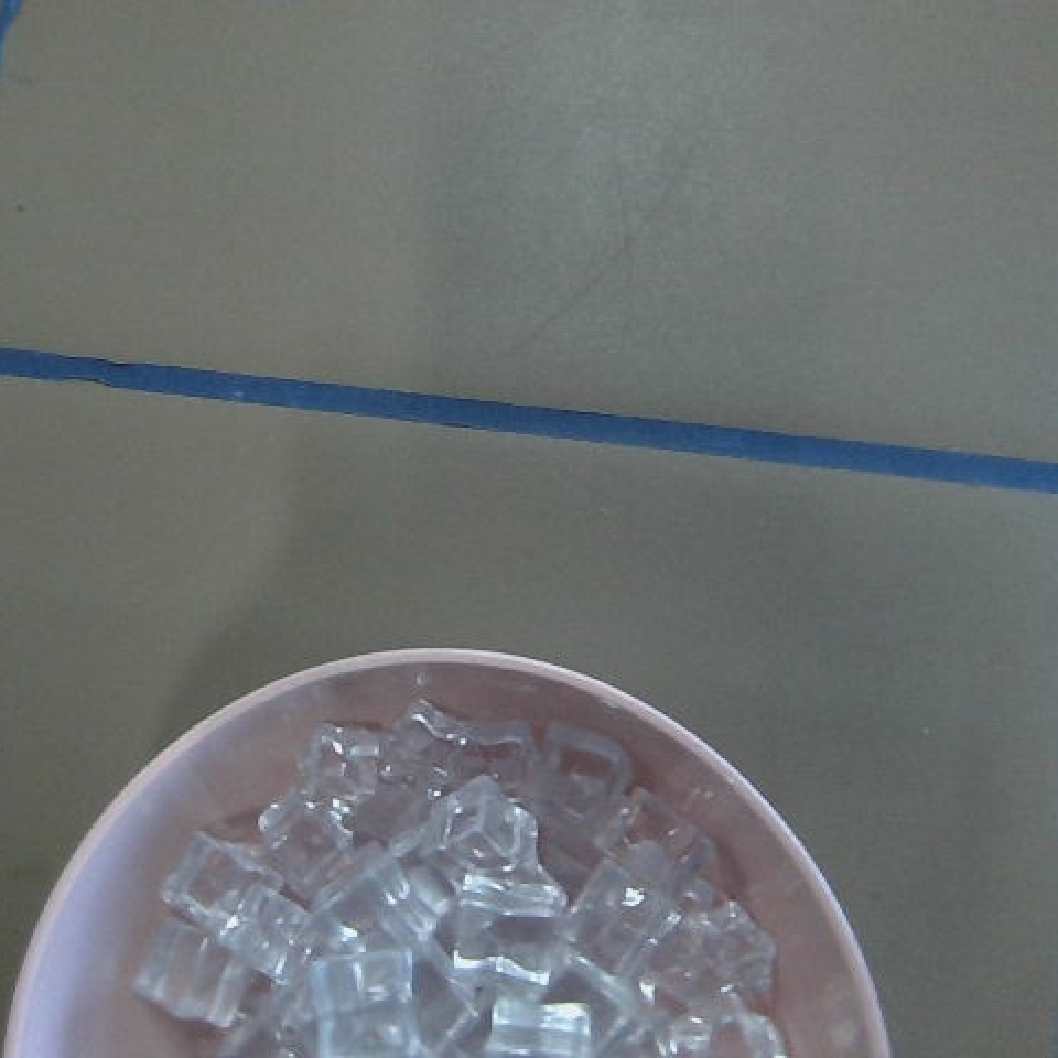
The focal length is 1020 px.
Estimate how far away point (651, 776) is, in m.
0.28
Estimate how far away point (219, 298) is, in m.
0.37
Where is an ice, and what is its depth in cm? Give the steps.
Location: (214, 871)
Edges: (195, 923), (246, 846)
Apparent span = sqrt((246 - 195)**2 + (923 - 846)**2) = 92 px
Physical span ~ 2.5 cm
Depth = focal length * physical span / apparent span = 1020 * 2.5 / 92 = 27.7 cm
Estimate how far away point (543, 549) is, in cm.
34.6
